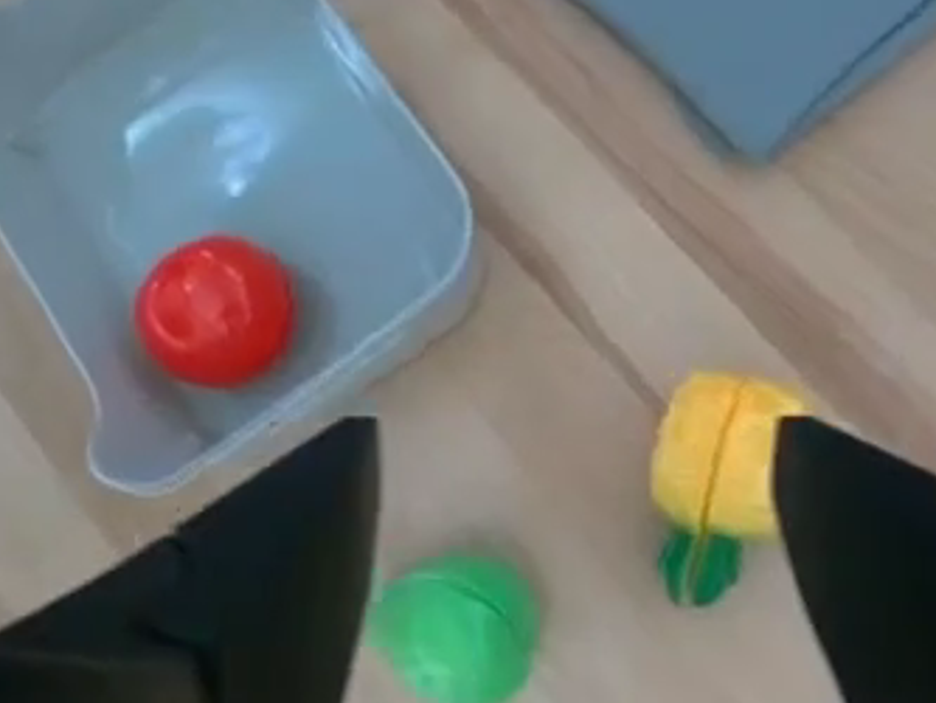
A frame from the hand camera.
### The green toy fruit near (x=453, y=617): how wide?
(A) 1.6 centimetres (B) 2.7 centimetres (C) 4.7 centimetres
(C) 4.7 centimetres

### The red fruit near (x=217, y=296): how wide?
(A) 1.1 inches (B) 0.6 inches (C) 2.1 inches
(C) 2.1 inches

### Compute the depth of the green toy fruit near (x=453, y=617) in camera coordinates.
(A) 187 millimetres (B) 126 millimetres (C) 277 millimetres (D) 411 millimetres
(C) 277 millimetres

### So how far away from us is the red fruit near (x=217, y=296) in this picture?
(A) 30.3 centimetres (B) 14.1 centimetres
(A) 30.3 centimetres

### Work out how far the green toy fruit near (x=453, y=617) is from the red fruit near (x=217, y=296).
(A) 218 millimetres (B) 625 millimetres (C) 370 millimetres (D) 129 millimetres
(D) 129 millimetres

